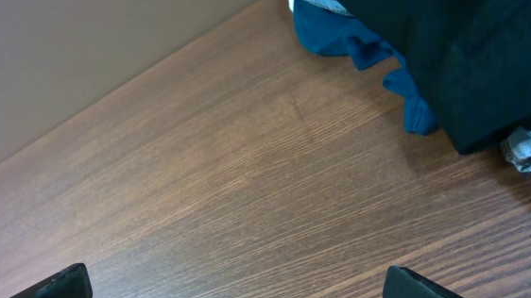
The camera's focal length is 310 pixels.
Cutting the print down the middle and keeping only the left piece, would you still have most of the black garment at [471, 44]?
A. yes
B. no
B. no
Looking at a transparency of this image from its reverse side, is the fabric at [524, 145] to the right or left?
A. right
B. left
B. left
